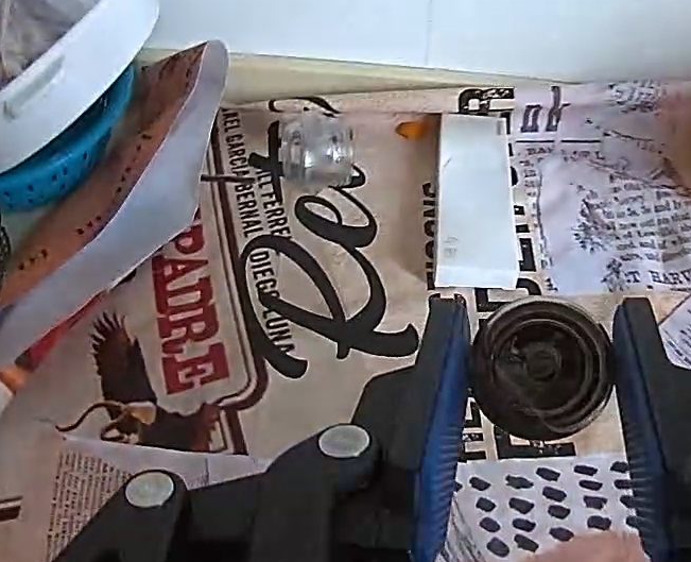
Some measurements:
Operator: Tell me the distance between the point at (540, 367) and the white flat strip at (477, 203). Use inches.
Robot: 11.6
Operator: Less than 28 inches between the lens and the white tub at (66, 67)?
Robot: Yes.
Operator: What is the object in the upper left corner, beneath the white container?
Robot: It is a teal container with small holes, resembling a basket or colander.
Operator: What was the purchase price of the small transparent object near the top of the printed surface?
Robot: The price of the transparent object cannot be determined from the photograph.
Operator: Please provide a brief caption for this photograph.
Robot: Gripper around a dark round object
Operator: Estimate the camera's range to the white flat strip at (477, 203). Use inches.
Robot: 16.0
